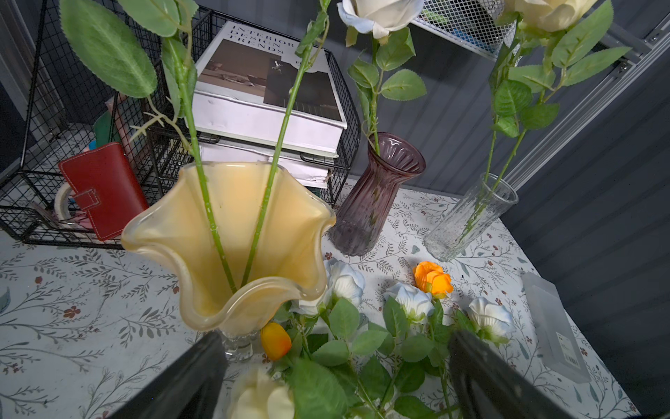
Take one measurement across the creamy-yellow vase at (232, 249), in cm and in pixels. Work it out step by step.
Actual size: about 12.7 cm
Endpoints: (179, 303), (299, 183)
Size in pixels = sqrt((299 - 179)^2 + (303 - 183)^2) = 170 px
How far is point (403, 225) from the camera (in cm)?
59.5
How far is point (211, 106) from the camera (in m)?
0.241
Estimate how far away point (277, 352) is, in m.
0.301
